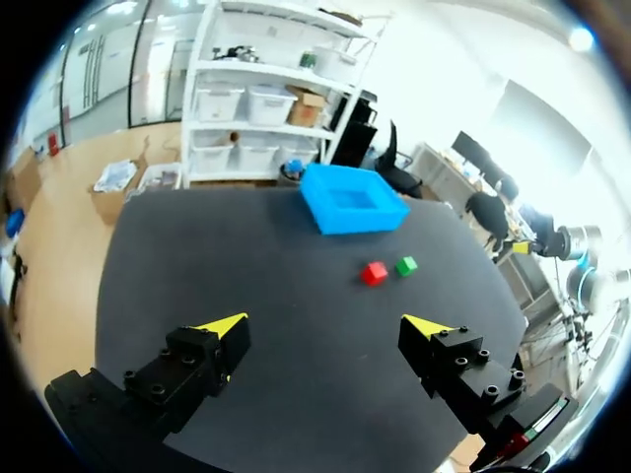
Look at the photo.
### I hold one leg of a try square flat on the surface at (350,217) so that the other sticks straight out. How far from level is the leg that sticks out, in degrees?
0

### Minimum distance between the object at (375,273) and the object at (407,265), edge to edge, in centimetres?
6.5

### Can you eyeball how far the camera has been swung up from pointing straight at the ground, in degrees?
47

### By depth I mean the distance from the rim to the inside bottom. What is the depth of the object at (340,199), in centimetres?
6.7

